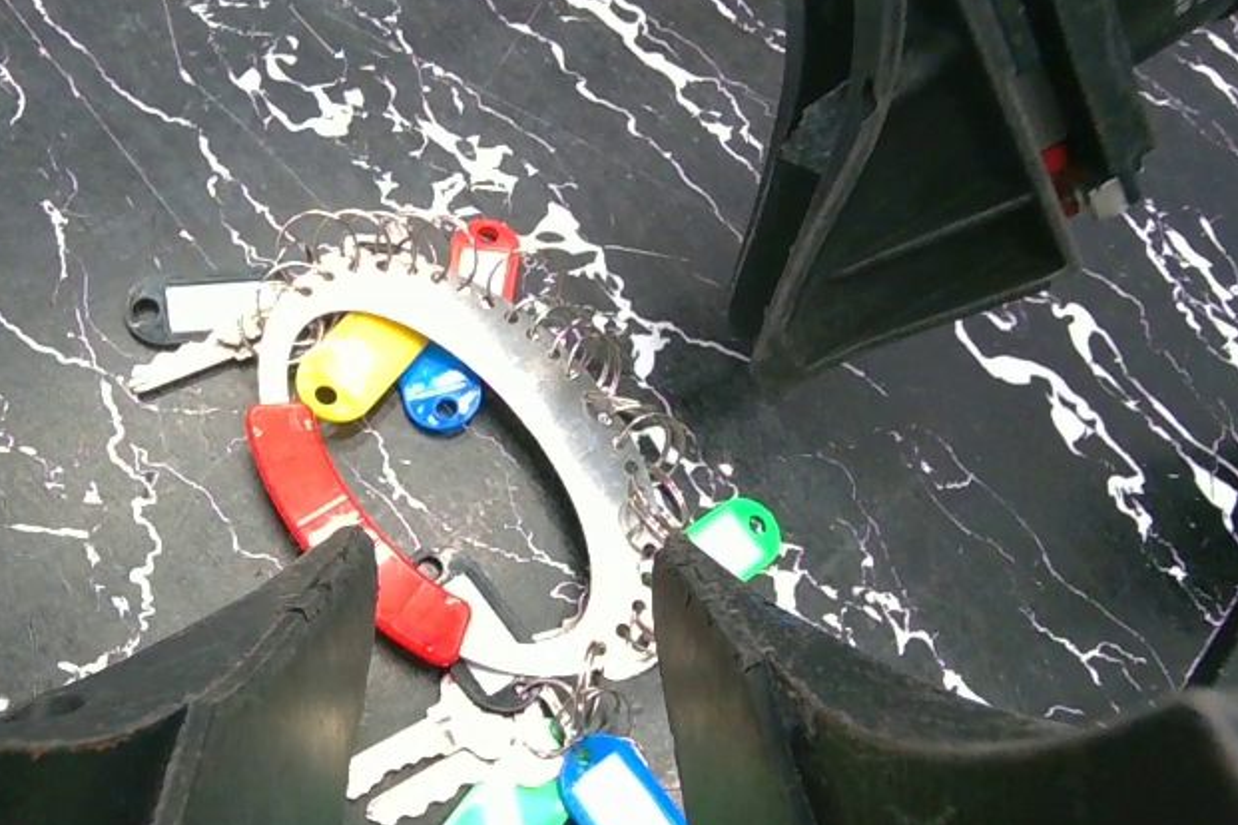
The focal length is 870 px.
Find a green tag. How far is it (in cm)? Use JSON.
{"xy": [736, 531], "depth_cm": 25.2}
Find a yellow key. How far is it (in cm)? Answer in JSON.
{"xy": [367, 351], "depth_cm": 23.7}
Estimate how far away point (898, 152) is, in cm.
20.2
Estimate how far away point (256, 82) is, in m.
0.282
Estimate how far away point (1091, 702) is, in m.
0.260
